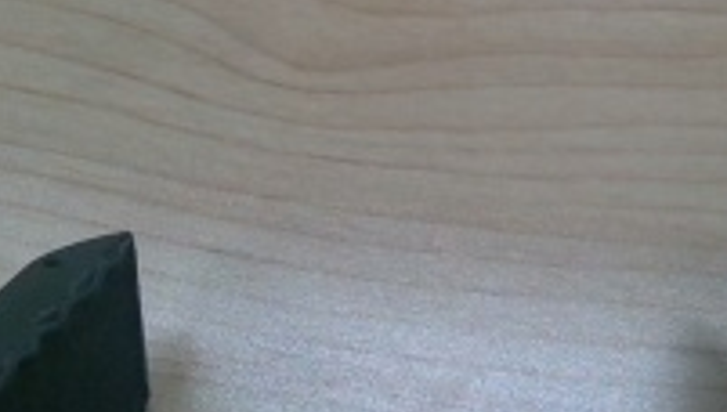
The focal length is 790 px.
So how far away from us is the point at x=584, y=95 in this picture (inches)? 5 inches
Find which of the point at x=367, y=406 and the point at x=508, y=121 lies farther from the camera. the point at x=508, y=121
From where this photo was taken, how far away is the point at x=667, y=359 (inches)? 4 inches
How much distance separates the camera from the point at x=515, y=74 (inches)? 5 inches
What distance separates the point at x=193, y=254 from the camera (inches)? 4 inches
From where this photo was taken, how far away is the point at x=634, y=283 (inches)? 4 inches
